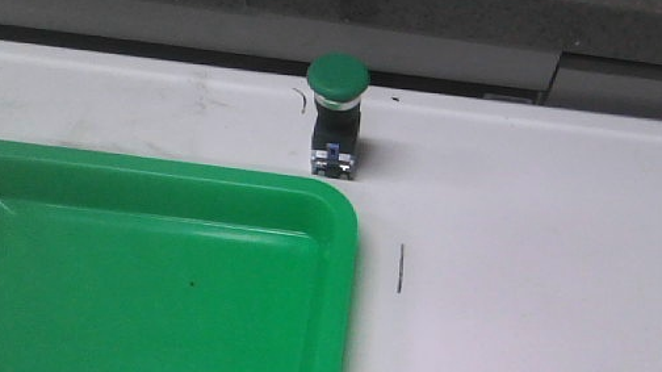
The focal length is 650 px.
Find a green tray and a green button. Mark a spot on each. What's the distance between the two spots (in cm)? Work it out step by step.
Green tray: at (149, 292), depth ≈ 37.9 cm
Green button: at (338, 75), depth ≈ 39.2 cm
Offset in the image plane ≈ 17.0 cm
Depth offset = 39.2 - 37.9 = 1.3 cm
Total distance = √(offset in the image plane² + depth offset²) = √(17.0² + 1.3²) = 17.0 cm
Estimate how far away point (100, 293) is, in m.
0.38
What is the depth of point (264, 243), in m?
0.41
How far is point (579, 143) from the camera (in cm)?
49.1
